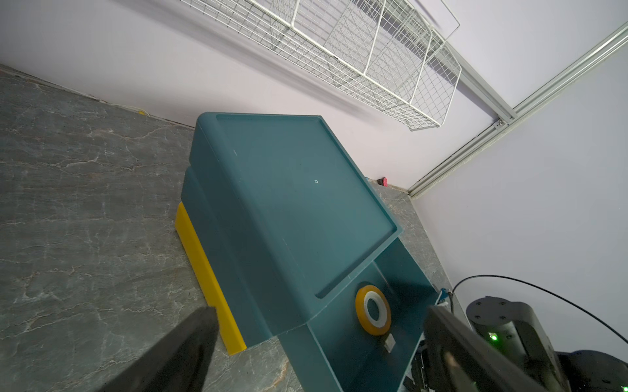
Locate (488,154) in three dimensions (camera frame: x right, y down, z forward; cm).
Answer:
(58.6, -12.5, 75.1)

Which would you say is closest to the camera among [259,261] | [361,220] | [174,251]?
[259,261]

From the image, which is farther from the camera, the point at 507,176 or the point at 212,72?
the point at 507,176

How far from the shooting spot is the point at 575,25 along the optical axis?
506mm

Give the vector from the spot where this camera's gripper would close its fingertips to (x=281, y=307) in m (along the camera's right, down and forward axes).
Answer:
(-0.031, 0.042, 0.096)

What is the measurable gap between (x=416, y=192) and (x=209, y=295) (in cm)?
84.4

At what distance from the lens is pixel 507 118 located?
2.225 ft

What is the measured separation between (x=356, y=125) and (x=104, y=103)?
21.65 inches

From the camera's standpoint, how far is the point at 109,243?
0.302m

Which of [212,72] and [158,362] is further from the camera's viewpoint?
[212,72]

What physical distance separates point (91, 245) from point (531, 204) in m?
0.985

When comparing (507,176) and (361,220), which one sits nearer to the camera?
(361,220)

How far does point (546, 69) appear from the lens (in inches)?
23.12

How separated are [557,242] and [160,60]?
39.33 inches

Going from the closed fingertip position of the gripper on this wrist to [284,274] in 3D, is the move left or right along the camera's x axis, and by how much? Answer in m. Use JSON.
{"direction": "left", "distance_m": 0.027}

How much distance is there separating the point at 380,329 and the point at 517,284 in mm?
595

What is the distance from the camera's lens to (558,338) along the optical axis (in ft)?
1.772

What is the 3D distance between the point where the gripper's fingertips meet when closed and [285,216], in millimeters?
117

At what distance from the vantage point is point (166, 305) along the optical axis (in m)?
0.300

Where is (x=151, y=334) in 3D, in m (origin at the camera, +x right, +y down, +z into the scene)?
(-0.209, 0.168, 0.277)

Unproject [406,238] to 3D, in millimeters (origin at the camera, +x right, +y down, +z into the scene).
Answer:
(289, 138, 712)

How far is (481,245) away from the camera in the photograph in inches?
27.80

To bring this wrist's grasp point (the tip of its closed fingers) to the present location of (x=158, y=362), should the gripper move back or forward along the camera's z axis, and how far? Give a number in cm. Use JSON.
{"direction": "back", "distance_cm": 2.9}

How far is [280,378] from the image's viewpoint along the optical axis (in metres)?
0.325

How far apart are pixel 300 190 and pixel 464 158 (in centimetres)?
80.0

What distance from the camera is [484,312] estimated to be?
0.271 meters

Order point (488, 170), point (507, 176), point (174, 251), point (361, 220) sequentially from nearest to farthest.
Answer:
point (361, 220), point (174, 251), point (507, 176), point (488, 170)
